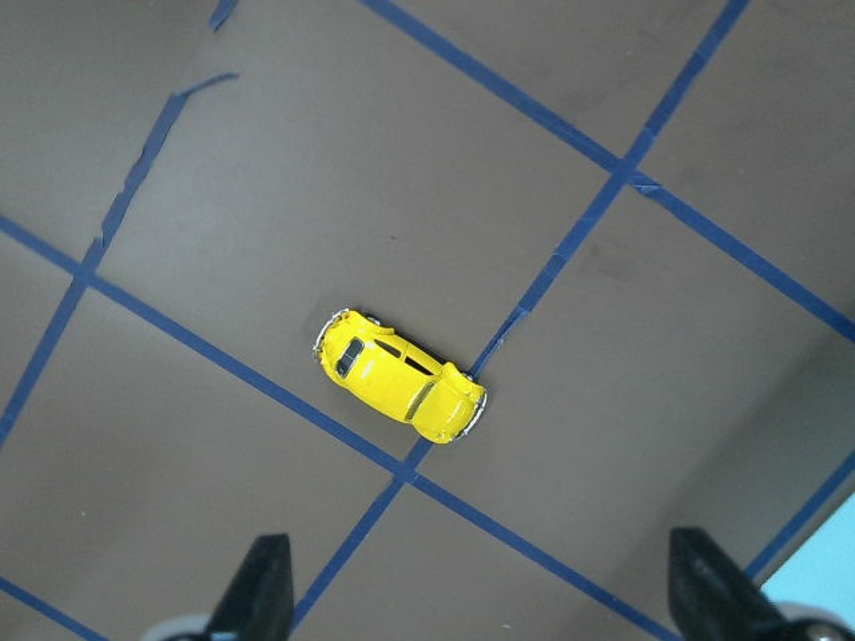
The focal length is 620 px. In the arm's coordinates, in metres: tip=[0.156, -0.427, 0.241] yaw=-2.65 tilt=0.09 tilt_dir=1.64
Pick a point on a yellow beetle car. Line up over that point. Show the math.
Yellow beetle car: at (422, 393)
Where the gripper would land: (464, 344)
Error right in the picture ≈ -0.026 m
Error up in the picture ≈ -0.023 m
Picture right, in the arm's axes = (cos(yaw), sin(yaw)) = (cos(-2.65), sin(-2.65)) = (-0.882, -0.472)
Picture up, in the arm's axes = (-sin(yaw), cos(yaw)) = (0.472, -0.882)
Move = error right × picture right + error up × picture up = -0.026 × (-0.882, -0.472) + (-0.023) × (0.472, -0.882) = (0.012, 0.033) m
New position = tip + move = (0.156, -0.427) + (0.012, 0.033) = (0.168, -0.394) m
Distance to move = √(0.012² + 0.033²) = 0.035 m
Lined up before moving (within 0.02 m)? 0.035 ≥ 0.02, so no
